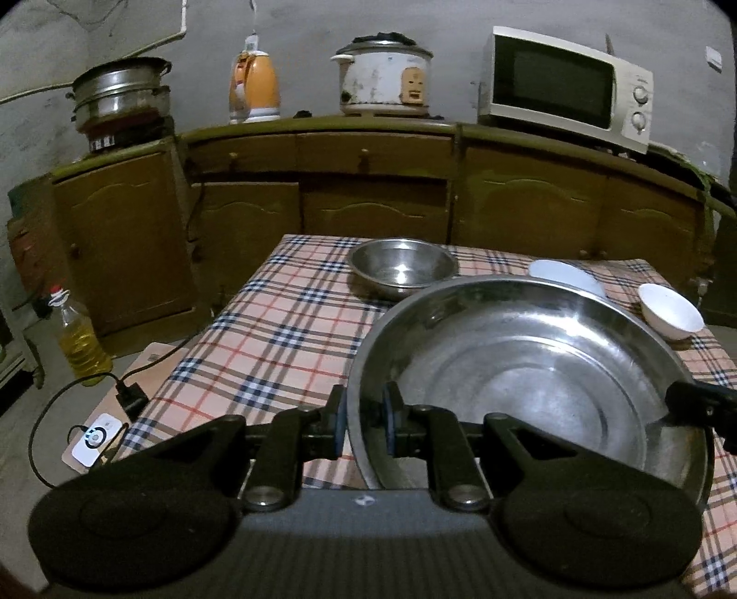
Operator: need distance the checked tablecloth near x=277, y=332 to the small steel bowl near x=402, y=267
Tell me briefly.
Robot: Just about 9.2 in.
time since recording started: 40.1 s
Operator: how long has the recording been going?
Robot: 40.1 seconds
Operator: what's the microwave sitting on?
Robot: it's on top of the wooden cabinets along the back wall.
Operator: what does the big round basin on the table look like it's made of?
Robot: it looks like shiny metal, probably stainless steel.
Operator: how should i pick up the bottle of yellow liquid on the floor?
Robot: grip it firmly around the body and keep it upright so it doesn't spill.
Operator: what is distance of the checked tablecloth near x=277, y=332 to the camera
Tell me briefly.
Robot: The depth is 16.8 in.
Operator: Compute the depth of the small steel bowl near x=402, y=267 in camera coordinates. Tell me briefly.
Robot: It's 21.7 in away.
